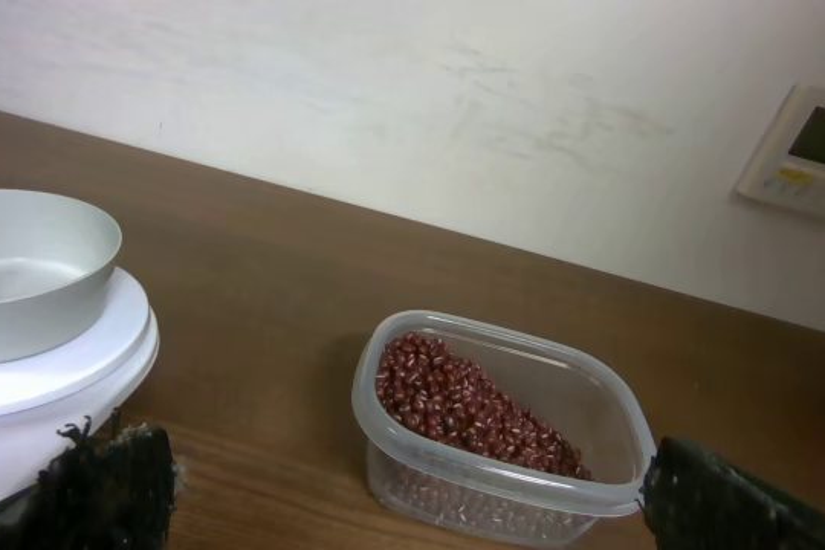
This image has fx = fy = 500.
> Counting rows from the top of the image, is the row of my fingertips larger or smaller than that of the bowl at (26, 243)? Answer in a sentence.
The row number is larger for the fingertips.
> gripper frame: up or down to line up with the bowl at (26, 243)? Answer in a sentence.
It's down in the gripper's frame.
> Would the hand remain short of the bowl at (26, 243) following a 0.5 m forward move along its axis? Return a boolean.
false
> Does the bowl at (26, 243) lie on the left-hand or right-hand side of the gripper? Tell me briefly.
Left, as far as I can tell.
